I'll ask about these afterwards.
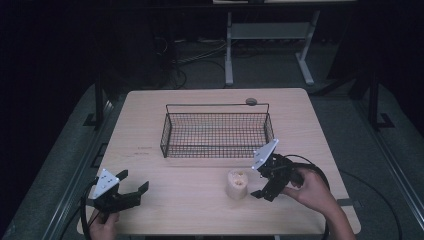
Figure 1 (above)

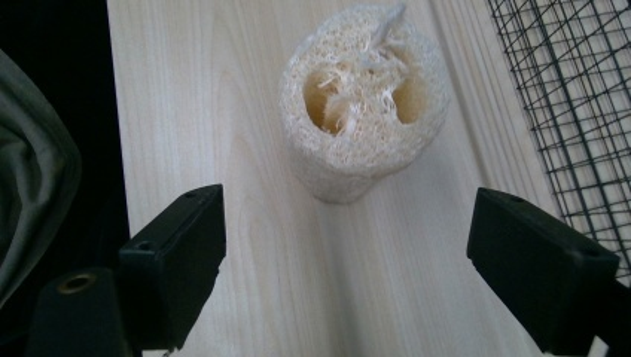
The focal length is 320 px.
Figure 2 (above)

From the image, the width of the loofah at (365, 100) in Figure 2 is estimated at 6.1 centimeters.
